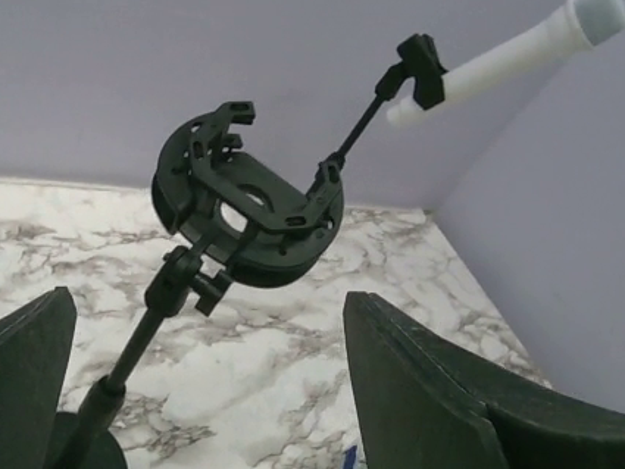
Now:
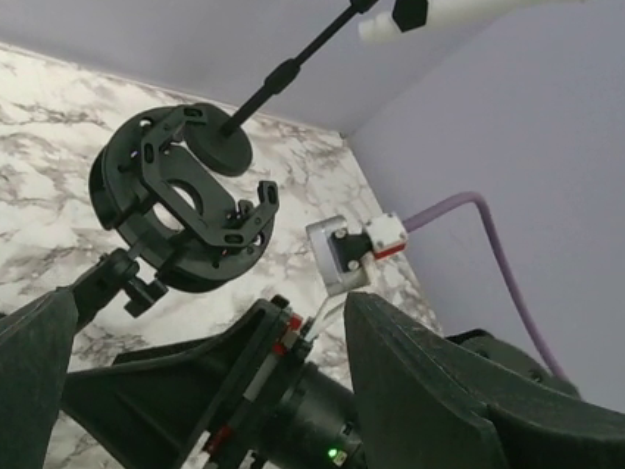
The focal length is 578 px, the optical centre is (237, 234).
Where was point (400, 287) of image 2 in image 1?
[504, 358]
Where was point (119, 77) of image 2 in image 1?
hidden
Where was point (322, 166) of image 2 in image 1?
[403, 245]
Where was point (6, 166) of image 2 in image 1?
[84, 286]
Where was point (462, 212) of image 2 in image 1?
[564, 271]
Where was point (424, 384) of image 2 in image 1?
on the gripper
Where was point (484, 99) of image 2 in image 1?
[562, 152]
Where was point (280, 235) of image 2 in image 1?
hidden
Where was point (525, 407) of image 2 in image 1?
on the gripper
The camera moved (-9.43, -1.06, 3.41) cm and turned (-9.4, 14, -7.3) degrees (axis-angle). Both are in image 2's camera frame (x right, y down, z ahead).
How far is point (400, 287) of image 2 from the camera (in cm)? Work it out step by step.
In image 1: (504, 358)
Lens distortion: small
With the camera's turn undone = (504, 358) rotated by (9.4, -14, 7.3) degrees = (333, 277)
Parallax in x = 333 - 400 = -67 px
Pixels from centre = 333 - 237 = 96 px
Depth = (focal length * move right - pixels from centre * move ahead) / parallax = (578 * (-9.43) - 96 * 3.41) / (-67) = (-5450.54 - 327.36) / (-67) = -5777.9 / (-67) = 86.2 cm
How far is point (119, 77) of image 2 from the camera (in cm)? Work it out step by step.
In image 1: hidden, so can't triangulate
Depth: about 69.0 cm
